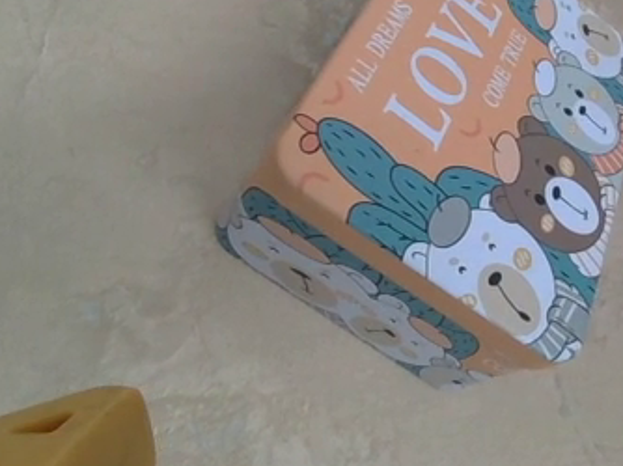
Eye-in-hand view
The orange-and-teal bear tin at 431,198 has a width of 0.128 meters.
